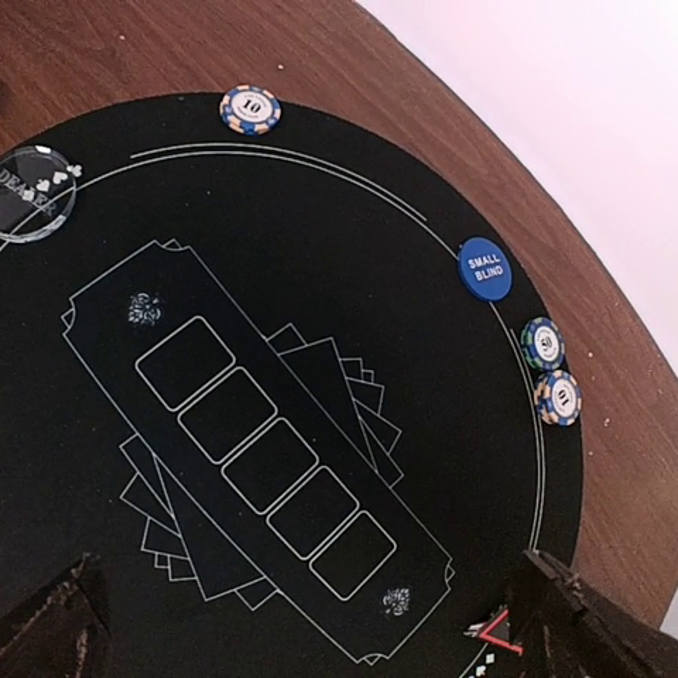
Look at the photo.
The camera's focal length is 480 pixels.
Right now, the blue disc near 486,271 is 286 mm from the gripper tips.
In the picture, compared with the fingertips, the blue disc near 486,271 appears higher.
